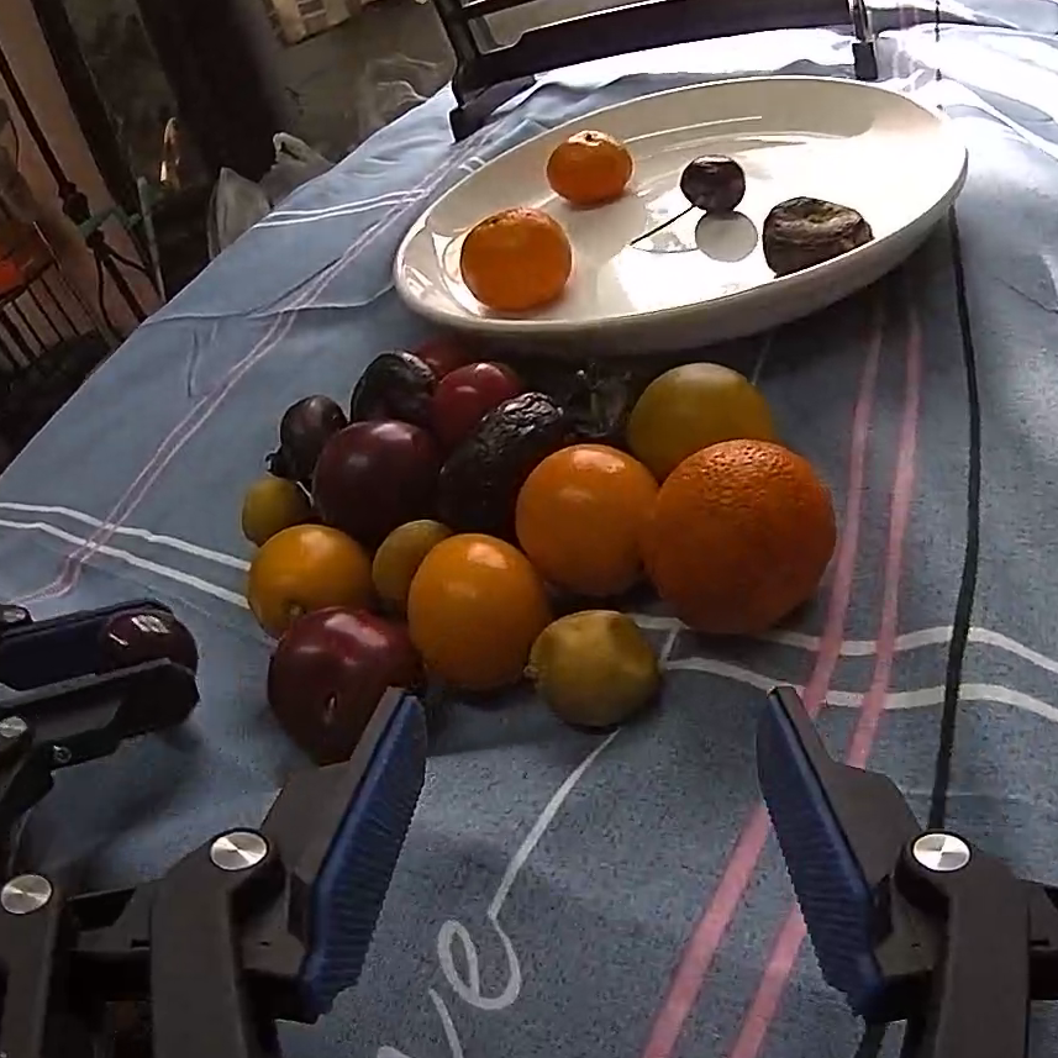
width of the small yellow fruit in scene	0.026 m
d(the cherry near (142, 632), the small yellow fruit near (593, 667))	0.118 m
